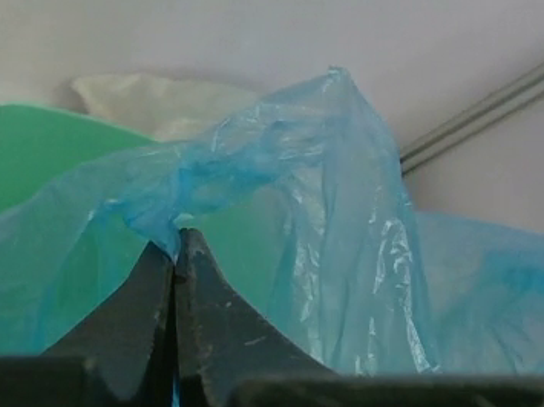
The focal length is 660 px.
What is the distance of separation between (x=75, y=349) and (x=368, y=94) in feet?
2.646

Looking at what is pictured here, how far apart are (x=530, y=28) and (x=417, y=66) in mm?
133

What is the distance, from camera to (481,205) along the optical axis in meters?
0.972

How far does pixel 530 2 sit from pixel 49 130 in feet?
1.956

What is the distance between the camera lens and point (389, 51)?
0.774 m

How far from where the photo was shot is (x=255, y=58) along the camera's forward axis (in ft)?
2.339

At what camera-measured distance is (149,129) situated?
2.066 feet

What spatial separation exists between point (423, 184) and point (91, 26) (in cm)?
61.4

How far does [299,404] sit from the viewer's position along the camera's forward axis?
0.033 meters

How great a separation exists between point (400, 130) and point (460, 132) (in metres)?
0.082

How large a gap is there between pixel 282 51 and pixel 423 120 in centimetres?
33.5

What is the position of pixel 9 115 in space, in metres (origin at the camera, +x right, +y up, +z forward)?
(-0.141, 0.047, 0.338)

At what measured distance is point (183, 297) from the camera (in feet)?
0.338

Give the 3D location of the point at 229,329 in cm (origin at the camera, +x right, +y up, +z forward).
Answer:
(-0.6, -1.7, 9.0)

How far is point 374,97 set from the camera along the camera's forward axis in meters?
0.869

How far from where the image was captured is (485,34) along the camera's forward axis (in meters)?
0.795

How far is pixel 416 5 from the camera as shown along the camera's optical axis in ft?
2.306

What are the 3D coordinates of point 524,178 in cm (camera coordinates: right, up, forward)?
(33.0, 3.6, 93.0)
